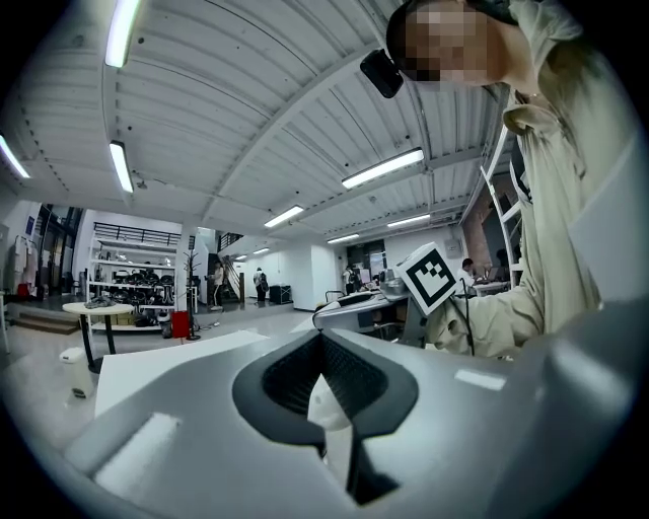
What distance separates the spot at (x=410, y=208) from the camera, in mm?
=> I'd estimate 3835 mm.
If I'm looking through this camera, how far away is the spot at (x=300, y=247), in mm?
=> Estimated at 5157 mm.
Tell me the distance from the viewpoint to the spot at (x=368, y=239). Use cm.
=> Maybe 508.8 cm.
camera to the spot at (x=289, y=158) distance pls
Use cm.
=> About 199.8 cm.
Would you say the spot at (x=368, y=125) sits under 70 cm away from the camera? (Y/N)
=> N
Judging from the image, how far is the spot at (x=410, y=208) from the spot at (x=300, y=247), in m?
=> About 3.616 m apart.
